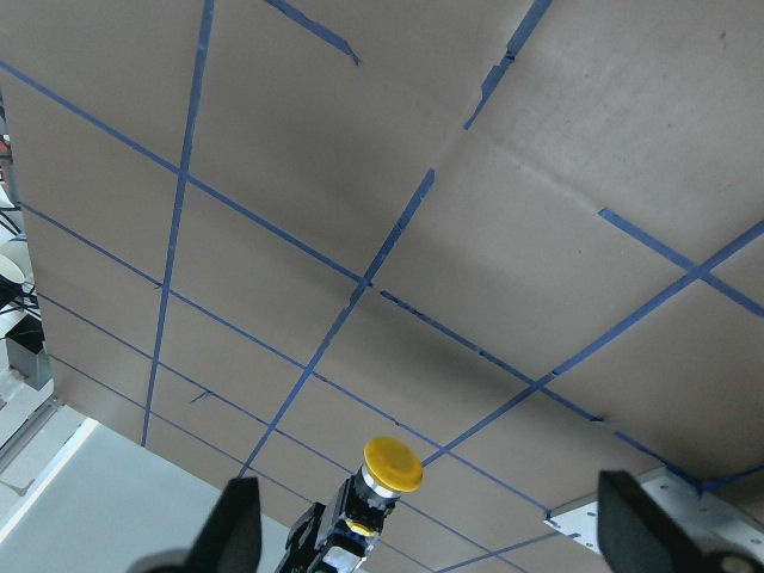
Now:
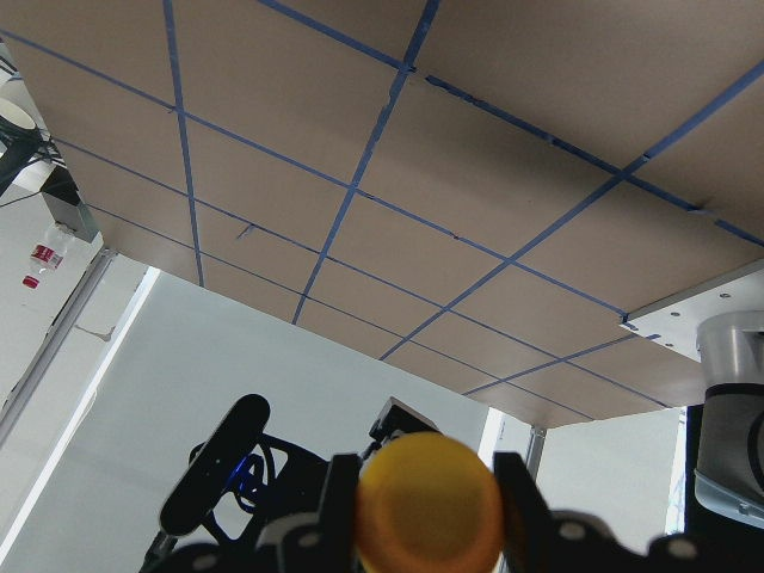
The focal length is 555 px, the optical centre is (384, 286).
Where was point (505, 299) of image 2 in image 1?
[440, 486]
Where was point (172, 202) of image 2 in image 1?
[135, 362]
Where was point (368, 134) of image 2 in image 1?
[328, 327]
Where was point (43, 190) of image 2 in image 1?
[8, 336]
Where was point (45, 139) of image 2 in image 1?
[26, 290]
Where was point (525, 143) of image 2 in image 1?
[458, 351]
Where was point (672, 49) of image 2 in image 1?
[567, 298]
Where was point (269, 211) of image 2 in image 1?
[227, 381]
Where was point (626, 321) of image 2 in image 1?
[549, 518]
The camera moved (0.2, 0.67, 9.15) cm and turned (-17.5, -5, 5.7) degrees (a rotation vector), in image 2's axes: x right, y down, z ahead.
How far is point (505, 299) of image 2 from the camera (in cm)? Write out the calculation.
In image 1: (440, 486)
Lens distortion: small
Corrected for the turn = (440, 486) rotated by (17.5, 5, -5.7) degrees = (496, 302)
Parallax in x = 496 - 505 = -9 px, too small to triangulate
Depth by eye ≈ 88.1 cm
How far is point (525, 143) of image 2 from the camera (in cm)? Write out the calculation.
In image 1: (458, 351)
Lens distortion: small
Corrected for the turn = (458, 351) rotated by (17.5, 5, -5.7) degrees = (507, 169)
Parallax in y = 169 - 143 = 26 px
Pixels from centre = 169 - 286 = -117 px
Depth = (focal length * move down - pixels from centre * move ahead) / parallax = (555 * 0.67 - (-117) * 9.15) / 26 = (371.85 - (-1070.55)) / 26 = 1442.4 / 26 = 55.5 cm
